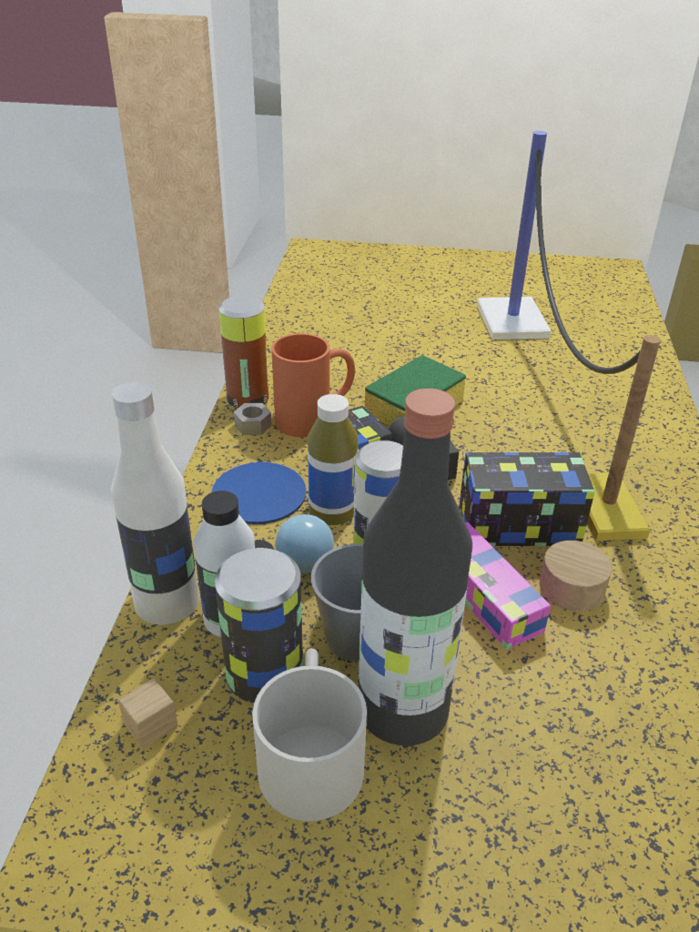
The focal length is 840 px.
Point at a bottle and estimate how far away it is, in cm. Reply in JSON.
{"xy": [151, 513], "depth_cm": 68.1}
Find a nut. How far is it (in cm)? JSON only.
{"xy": [252, 419], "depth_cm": 98.9}
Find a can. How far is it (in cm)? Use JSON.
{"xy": [258, 618], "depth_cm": 62.6}
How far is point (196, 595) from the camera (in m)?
0.77
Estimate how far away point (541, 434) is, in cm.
100.9
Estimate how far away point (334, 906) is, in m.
0.56
